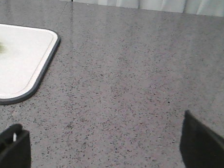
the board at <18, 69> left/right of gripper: left
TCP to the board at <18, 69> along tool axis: 296 mm
